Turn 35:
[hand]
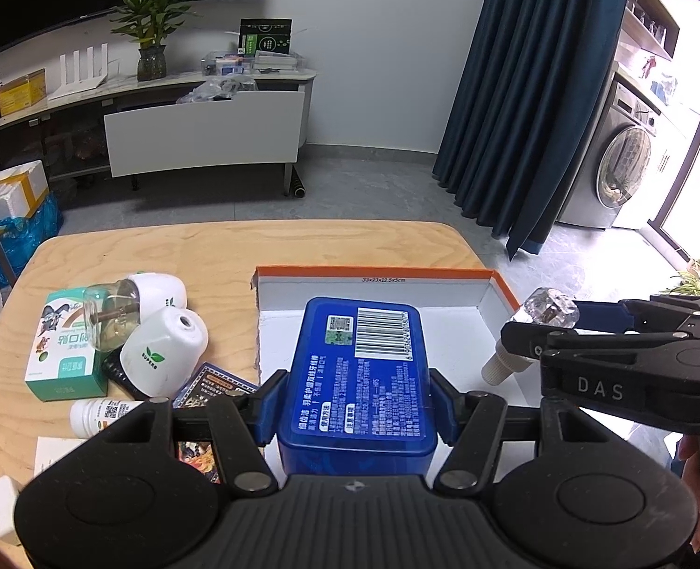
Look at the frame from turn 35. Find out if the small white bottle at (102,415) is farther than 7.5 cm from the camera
Yep.
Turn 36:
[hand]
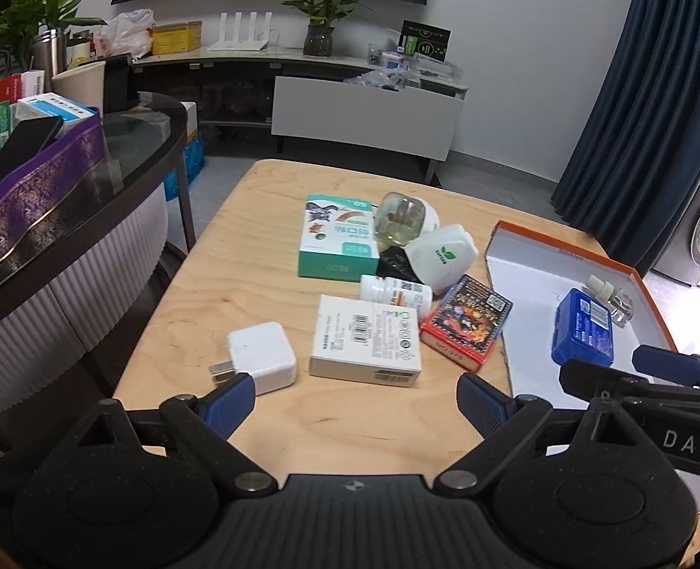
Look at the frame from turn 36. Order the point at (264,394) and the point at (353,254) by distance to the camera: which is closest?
point at (264,394)
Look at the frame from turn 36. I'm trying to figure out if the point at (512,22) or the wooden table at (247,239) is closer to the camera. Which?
wooden table at (247,239)
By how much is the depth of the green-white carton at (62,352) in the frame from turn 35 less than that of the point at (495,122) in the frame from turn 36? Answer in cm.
121.8
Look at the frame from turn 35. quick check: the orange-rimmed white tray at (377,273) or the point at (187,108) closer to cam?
orange-rimmed white tray at (377,273)
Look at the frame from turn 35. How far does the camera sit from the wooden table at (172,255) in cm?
34.3
